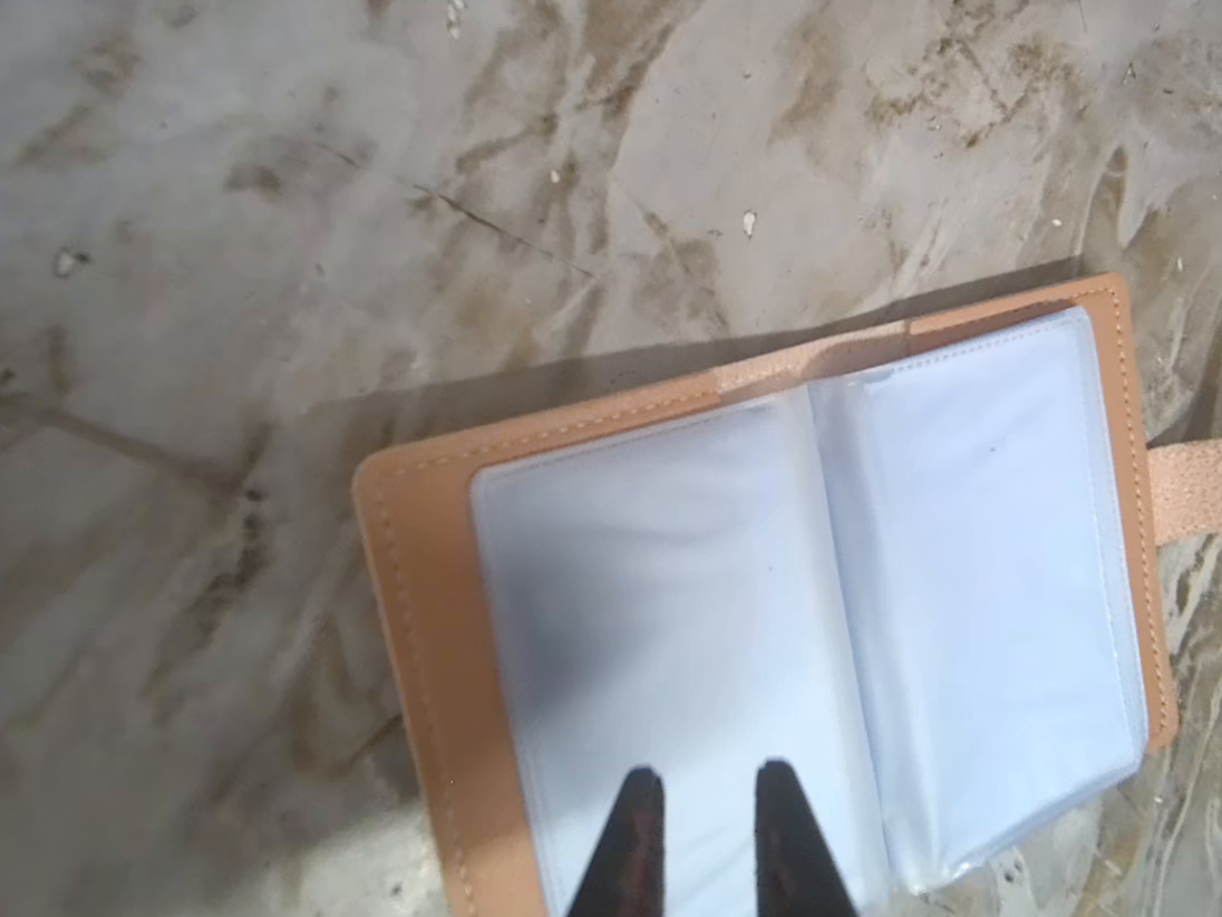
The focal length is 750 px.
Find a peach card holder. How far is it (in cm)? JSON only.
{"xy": [815, 554], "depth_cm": 13.9}
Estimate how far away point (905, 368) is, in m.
0.141
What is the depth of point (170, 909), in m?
0.107
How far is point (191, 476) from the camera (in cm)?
10.8
